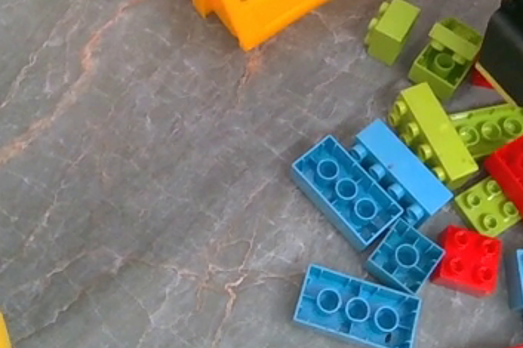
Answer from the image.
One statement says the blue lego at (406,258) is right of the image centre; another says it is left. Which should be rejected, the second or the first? the second
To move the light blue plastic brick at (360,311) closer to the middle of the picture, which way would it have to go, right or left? left
